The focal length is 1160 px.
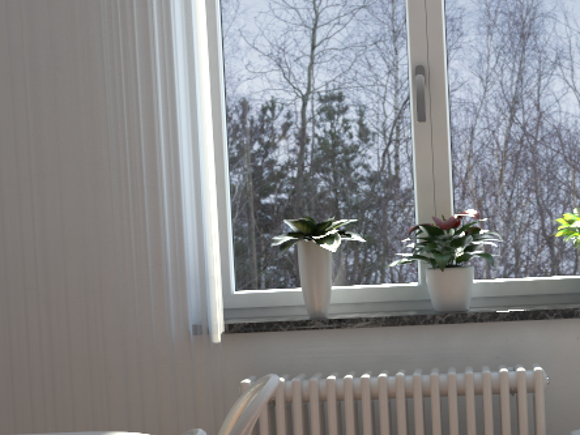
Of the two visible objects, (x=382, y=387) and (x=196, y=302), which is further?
(x=196, y=302)

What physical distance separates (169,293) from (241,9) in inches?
38.1

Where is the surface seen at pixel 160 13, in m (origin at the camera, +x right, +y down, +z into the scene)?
(-0.38, -0.60, 3.50)

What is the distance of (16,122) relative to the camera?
356 cm

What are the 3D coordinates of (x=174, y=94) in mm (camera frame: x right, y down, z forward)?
(-339, -363, 3527)

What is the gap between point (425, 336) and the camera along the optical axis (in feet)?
11.4

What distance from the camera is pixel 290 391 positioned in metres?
3.34

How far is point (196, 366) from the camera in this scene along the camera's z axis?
3.48 metres

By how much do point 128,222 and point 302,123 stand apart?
66 centimetres

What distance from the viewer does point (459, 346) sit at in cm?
345

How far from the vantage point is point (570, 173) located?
12.0 ft

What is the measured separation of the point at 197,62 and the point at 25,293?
861 mm

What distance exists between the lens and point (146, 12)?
11.5 ft

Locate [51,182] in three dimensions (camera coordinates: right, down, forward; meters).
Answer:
(-0.71, -0.10, 3.56)

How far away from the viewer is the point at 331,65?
149 inches

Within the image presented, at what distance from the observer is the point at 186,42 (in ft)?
11.5

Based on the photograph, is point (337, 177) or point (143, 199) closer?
point (143, 199)

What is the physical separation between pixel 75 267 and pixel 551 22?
1669mm

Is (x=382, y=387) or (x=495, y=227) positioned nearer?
(x=382, y=387)

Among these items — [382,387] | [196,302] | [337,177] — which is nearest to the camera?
[382,387]

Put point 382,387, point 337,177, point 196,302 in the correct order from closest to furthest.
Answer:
point 382,387, point 196,302, point 337,177

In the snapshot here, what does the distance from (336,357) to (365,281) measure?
1.13 feet

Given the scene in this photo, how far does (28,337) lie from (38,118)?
655 millimetres
